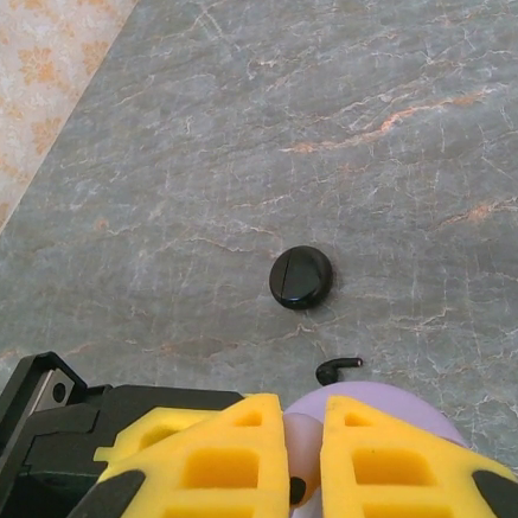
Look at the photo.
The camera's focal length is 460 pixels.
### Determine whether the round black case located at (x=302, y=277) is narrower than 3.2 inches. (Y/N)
Y.

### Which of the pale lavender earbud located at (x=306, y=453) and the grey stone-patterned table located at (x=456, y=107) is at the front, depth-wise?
The pale lavender earbud.

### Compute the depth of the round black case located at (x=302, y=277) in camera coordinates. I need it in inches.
~13.3 inches.

